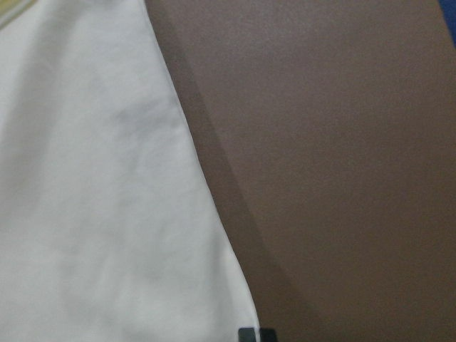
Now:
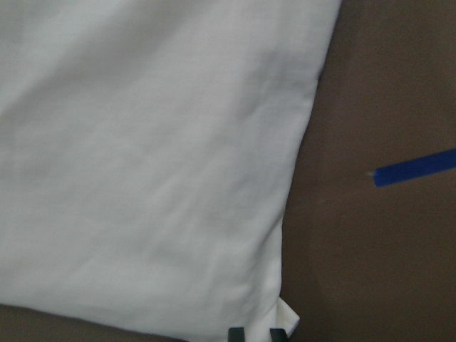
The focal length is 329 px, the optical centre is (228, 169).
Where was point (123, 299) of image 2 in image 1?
out of view
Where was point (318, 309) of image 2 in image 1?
out of view
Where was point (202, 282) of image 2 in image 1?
out of view
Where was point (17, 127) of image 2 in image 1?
out of view
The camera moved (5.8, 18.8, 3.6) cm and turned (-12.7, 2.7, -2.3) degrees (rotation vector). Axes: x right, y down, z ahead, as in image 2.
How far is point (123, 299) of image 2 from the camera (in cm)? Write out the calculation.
Match in image 1: out of view, so can't triangulate
Depth ≈ 17.5 cm
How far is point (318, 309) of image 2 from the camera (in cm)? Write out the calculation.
Match in image 1: out of view, so can't triangulate
Depth ≈ 18.5 cm
